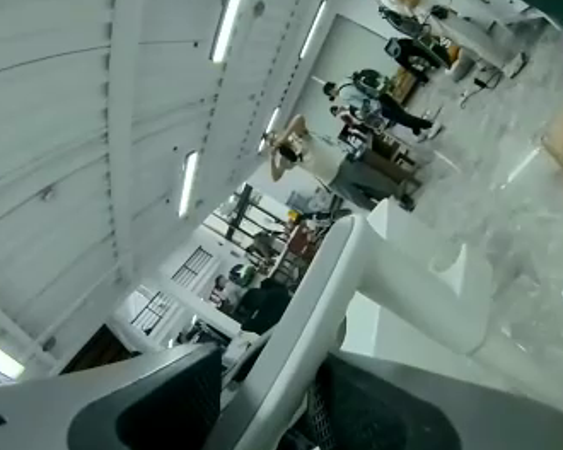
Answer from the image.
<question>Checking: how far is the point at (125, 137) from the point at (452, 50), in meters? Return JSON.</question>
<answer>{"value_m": 4.03}</answer>
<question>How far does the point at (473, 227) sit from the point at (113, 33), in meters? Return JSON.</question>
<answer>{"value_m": 2.88}</answer>
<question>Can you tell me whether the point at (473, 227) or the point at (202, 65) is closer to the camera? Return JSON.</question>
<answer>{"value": "point at (473, 227)"}</answer>
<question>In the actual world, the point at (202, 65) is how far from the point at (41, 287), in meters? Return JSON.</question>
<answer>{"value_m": 3.15}</answer>
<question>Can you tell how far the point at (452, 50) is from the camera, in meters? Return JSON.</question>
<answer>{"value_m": 2.71}</answer>
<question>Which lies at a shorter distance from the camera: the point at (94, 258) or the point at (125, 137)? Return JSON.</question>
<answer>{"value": "point at (125, 137)"}</answer>
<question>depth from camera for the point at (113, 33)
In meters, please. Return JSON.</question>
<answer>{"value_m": 1.43}</answer>
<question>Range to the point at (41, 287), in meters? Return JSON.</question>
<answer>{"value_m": 2.08}</answer>
